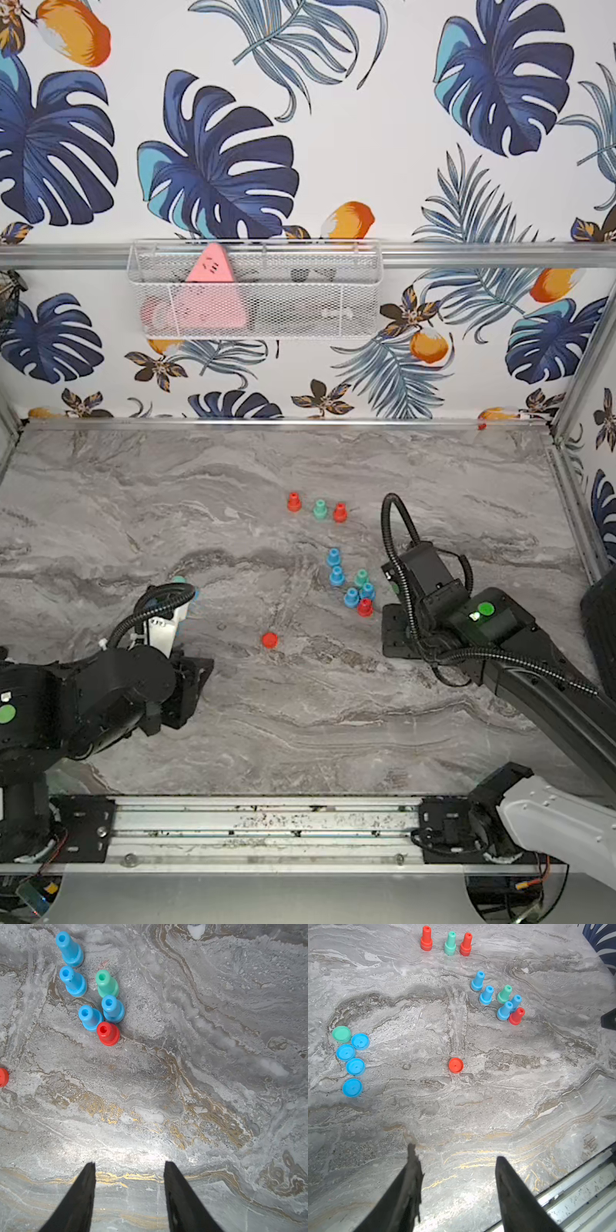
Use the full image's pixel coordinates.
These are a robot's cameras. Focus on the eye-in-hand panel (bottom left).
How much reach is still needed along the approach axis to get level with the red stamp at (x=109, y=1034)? 0.126 m more.
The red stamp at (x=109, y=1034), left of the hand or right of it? left
